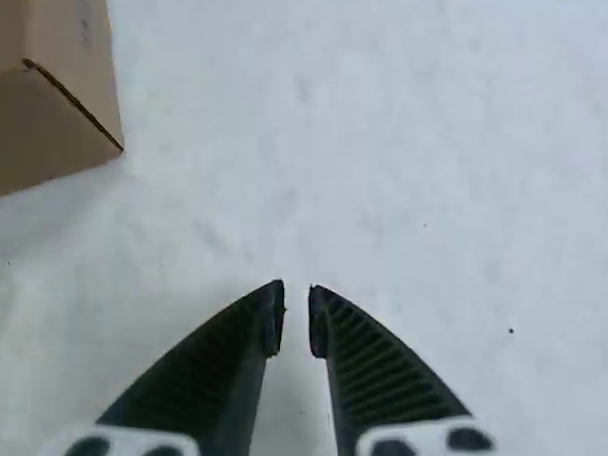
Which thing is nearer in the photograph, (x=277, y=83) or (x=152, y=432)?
(x=152, y=432)

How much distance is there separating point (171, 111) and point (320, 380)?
0.122 meters

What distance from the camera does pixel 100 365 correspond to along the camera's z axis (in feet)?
0.536

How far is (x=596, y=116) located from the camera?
17.1 centimetres

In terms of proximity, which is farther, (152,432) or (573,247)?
(573,247)

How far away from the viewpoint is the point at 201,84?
19.4 centimetres

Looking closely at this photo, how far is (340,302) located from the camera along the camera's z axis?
0.416 feet

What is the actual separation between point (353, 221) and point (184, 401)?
0.096 meters

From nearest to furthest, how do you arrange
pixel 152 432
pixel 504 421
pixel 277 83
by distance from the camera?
pixel 152 432 < pixel 504 421 < pixel 277 83

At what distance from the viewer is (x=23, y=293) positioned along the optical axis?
0.178m

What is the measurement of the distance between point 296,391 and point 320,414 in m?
0.010

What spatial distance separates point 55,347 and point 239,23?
0.493 feet

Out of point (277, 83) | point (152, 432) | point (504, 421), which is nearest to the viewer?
point (152, 432)

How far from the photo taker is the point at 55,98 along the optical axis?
0.463ft

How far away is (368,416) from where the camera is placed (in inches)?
3.38

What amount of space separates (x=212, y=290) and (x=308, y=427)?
57 millimetres

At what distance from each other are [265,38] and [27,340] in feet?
0.497

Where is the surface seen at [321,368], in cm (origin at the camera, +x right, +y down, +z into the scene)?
(0.6, 4.7, 15.5)

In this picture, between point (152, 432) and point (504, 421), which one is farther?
point (504, 421)

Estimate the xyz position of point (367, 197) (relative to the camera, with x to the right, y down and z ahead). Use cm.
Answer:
(2.3, -1.1, 17.1)

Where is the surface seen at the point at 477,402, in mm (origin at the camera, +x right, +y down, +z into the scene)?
(54, 54, 146)

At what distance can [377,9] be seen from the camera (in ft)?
0.644

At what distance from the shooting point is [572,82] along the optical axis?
0.177 metres
